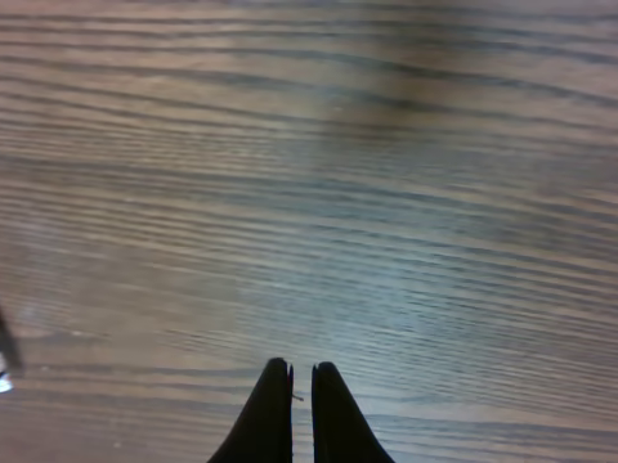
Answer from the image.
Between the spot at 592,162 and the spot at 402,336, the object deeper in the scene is the spot at 402,336.
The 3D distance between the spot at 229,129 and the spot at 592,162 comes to 0.112 m.
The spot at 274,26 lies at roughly 0.122 m from the camera.
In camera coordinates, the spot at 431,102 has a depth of 0.123 m.
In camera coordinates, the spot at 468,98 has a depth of 0.120 m.
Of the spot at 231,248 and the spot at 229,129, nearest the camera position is the spot at 229,129.
